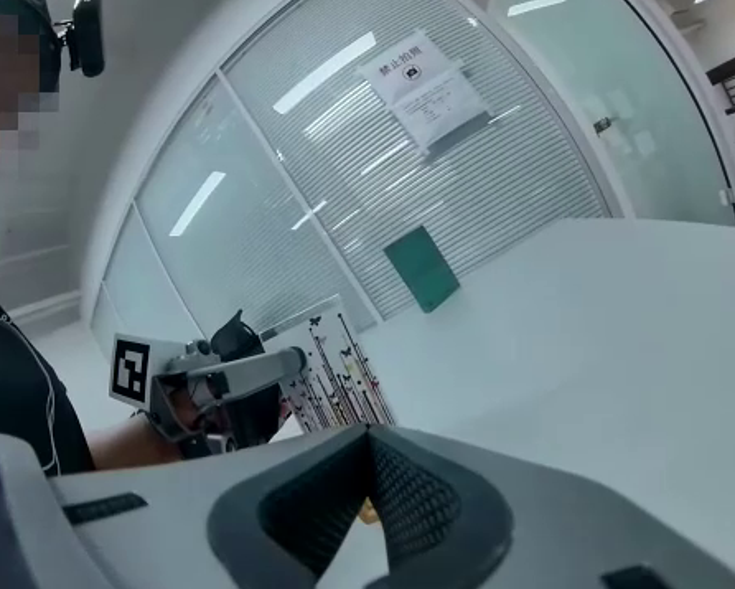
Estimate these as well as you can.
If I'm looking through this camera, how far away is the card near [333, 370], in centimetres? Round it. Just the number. 22
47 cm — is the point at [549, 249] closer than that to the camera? no
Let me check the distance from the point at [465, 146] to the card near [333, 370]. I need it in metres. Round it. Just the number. 1.00
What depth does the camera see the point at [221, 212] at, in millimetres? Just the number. 1219
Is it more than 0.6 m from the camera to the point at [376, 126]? yes
